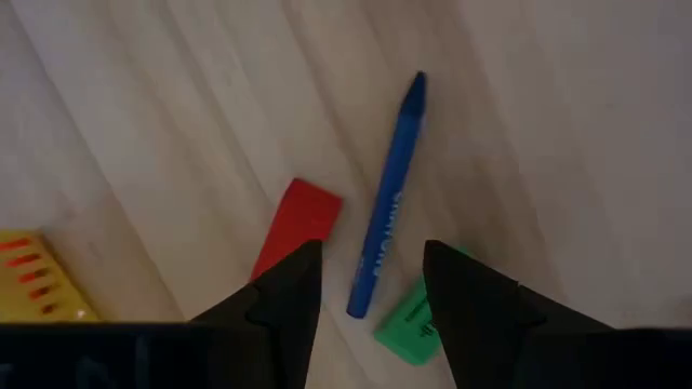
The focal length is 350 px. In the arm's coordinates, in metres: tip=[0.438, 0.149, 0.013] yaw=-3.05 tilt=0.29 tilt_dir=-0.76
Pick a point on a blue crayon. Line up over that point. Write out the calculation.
Blue crayon: at (386, 200)
Spot straight below the gripper: (385, 246)
Gap right in the image ≈ 0.000 m
Gap up in the image ≈ 0.016 m
Image right, in the arm's axes = (cos(yaw), sin(yaw)) = (cos(-3.05), sin(-3.05)) = (-0.996, -0.091)
Image up, in the arm's axes = (-sin(yaw), cos(yaw)) = (0.091, -0.996)
Move = gap right · image right + gap up · image up = 0.000 · (-0.996, -0.091) + 0.016 · (0.091, -0.996) = (0.001, -0.016) m
Goal = tip + move = (0.438, 0.149) + (0.001, -0.016) = (0.439, 0.133) m
Length of the move = √(0.001² + (-0.016)²) = 0.016 m
Already lined up (within 0.02 m)? 0.016 < 0.02, so yes
